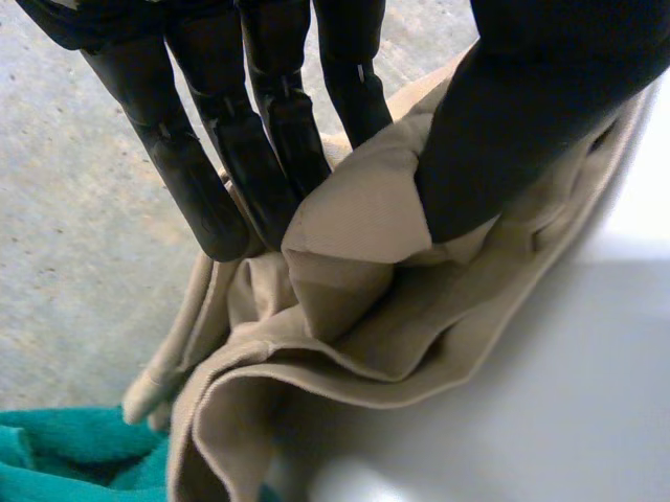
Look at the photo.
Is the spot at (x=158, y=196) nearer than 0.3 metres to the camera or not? no
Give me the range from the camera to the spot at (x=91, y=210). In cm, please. about 38.6 centimetres
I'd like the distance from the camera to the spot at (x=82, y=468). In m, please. about 0.298 metres
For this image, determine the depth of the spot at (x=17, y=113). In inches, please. about 14.6 inches
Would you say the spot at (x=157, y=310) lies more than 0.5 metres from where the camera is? no
